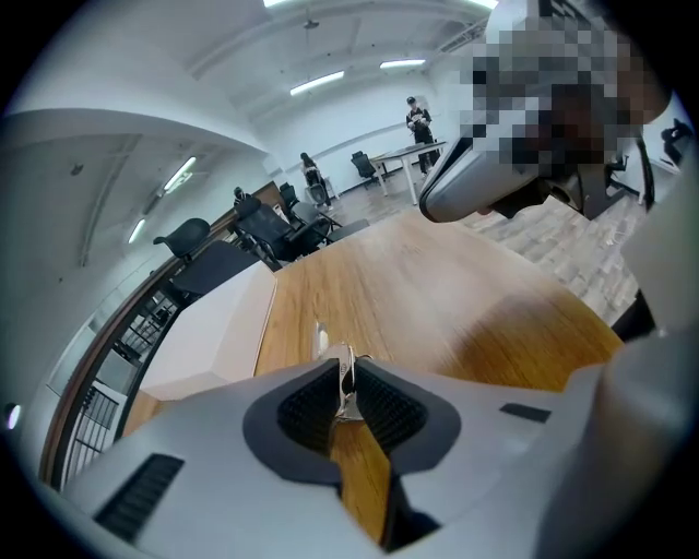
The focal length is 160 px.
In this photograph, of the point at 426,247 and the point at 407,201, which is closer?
the point at 426,247

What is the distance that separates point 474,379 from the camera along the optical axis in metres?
0.097

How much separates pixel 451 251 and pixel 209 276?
2.780ft

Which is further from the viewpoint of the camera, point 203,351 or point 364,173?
point 364,173

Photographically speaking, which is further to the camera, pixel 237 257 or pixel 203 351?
pixel 237 257

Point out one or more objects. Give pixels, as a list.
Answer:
- clip (345, 370)

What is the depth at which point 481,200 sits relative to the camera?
2.88 inches

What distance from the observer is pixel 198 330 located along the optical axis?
201mm

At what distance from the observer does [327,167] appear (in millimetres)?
4267

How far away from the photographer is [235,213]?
1.406m

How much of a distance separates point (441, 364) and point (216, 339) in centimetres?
23.4

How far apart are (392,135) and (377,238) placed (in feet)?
18.419

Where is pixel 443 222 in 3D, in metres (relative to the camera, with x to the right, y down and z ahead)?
(0.064, -0.039, 0.098)

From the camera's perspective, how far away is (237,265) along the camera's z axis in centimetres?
77.5

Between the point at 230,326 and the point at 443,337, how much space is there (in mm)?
235

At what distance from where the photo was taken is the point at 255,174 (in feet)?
12.793

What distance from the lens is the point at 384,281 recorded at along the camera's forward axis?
22.1 cm

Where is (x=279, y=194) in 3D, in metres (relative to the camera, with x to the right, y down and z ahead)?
(-2.075, -2.561, 4.451)
